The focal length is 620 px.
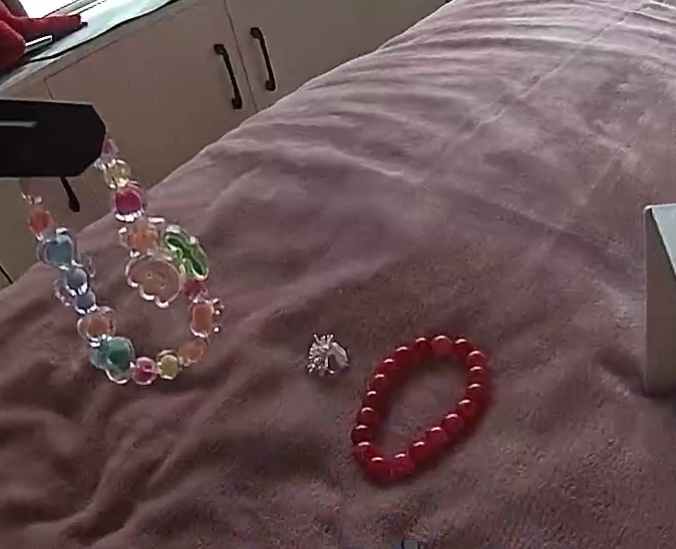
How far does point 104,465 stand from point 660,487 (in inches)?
9.98

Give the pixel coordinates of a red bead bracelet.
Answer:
(424, 408)

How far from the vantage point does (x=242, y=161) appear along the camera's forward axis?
476 mm

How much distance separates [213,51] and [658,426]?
0.974 metres

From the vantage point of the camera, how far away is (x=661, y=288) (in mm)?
219

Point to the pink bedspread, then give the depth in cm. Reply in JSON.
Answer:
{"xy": [583, 140], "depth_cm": 40.2}

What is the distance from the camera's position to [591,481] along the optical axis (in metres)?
0.213

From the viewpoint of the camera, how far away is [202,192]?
457 mm

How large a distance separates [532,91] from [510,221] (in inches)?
7.41

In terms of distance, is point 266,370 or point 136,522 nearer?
point 136,522

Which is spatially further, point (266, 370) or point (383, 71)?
point (383, 71)

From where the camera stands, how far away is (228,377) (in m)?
0.301

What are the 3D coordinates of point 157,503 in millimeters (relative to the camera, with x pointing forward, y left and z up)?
(254, 82, -99)

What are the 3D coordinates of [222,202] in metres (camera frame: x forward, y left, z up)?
(0.425, 0.080, 0.052)

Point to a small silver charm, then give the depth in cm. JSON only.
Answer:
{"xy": [327, 356], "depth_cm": 29.4}

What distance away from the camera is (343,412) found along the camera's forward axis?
273mm

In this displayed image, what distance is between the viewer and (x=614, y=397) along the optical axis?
24.5cm

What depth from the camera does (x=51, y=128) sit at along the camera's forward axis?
0.133 m

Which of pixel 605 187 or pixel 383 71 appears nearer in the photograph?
pixel 605 187

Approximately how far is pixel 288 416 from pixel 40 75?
0.763 metres
